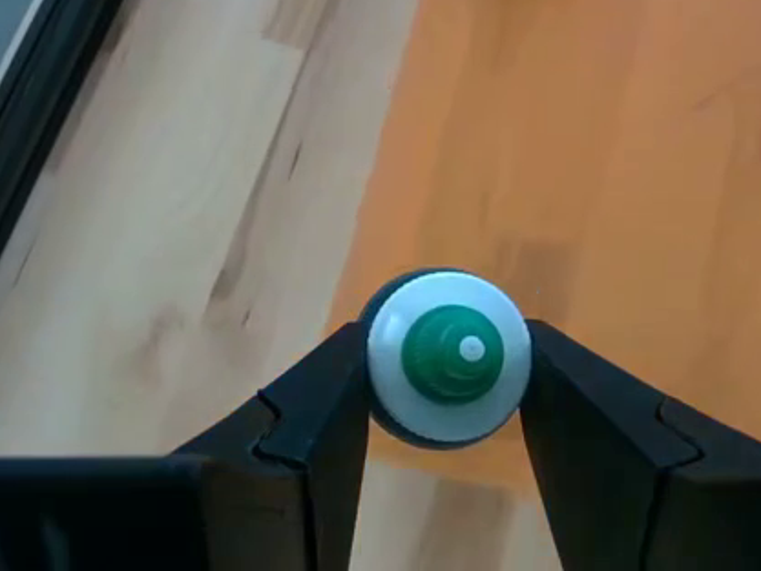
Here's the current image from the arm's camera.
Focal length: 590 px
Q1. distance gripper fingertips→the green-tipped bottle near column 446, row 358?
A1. 0.025m

